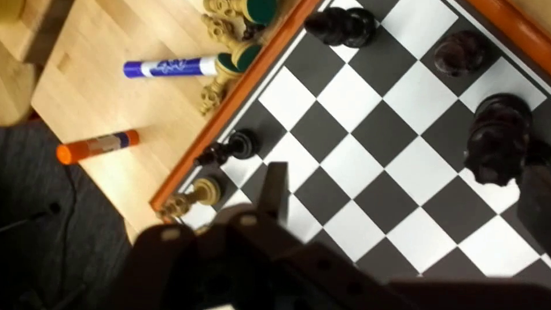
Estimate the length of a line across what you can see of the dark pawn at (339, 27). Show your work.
Real span ~ 2.3 cm
Endpoints: (339, 45), (340, 8)
Span in the image = sqrt((340 - 339)**2 + (45 - 8)**2) = 37 px
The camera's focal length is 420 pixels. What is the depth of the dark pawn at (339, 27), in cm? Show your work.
Distance = focal length * real span / span in the image = 420 * 2.3 / 37 = 26.1 cm
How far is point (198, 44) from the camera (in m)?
0.410
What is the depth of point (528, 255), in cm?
30.3
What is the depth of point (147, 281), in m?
0.089
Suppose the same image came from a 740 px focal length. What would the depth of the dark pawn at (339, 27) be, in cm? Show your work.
Distance = focal length * real span / span in the image = 740 * 2.3 / 37 = 46.0 cm
